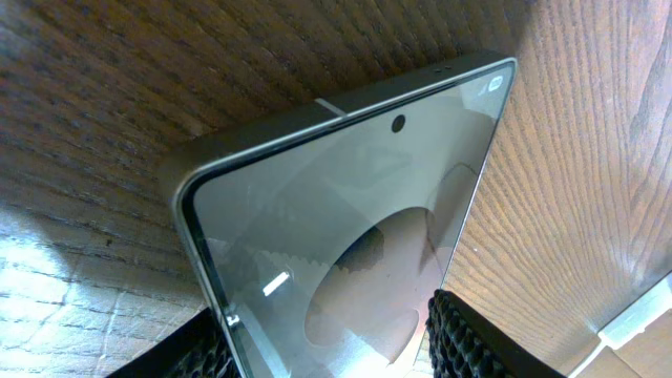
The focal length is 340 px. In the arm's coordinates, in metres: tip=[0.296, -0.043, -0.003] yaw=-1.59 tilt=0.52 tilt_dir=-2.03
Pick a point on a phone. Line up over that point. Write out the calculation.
Phone: at (318, 195)
Going straight down, the gripper lands at: (333, 307)
Gap right in the image ≈ -0.004 m
Gap up in the image ≈ 0.042 m
Image right, in the arm's axes = (cos(yaw), sin(yaw)) = (cos(-1.59), sin(-1.59)) = (-0.019, -1.000)
Image up, in the arm's axes = (-sin(yaw), cos(yaw)) = (1.000, -0.019)
Move = gap right × image right + gap up × image up = -0.004 × (-0.019, -1.000) + 0.042 × (1.000, -0.019) = (0.042, 0.003) m
New position = tip + move = (0.296, -0.043) + (0.042, 0.003) = (0.338, -0.040) m
Length of the move = √(0.042² + 0.003²) = 0.042 m
Already lined up (within 0.02 m)? 0.042 ≥ 0.02, so no
